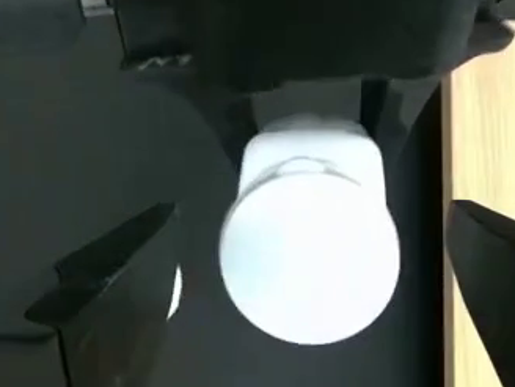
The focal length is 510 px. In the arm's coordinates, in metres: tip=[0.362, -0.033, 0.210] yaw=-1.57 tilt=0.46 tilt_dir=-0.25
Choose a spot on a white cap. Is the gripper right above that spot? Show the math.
White cap: pixel (306, 247)
Where the gripper would land: (312, 219)
Offset right in the image ≈ -0.001 m
Offset up in the image ≈ -0.005 m
Image right, in the arm's axes = (cos(yaw), sin(yaw)) = (cos(-1.57), sin(-1.57)) = (0.001, -1.000)
Image up, in the arm's axes = (-sin(yaw), cos(yaw)) = (1.000, 0.001)
Move = offset right × image right + offset up × image up = -0.001 × (0.001, -1.000) + (-0.005) × (1.000, 0.001) = (-0.005, 0.001) m
Goal = tip + move = (0.362, -0.033) + (-0.005, 0.001) = (0.357, -0.032) m
Length of the move = √((-0.005)² + 0.001²) = 0.005 m
Lined up (within 0.02 m)? 0.005 < 0.02, so yes
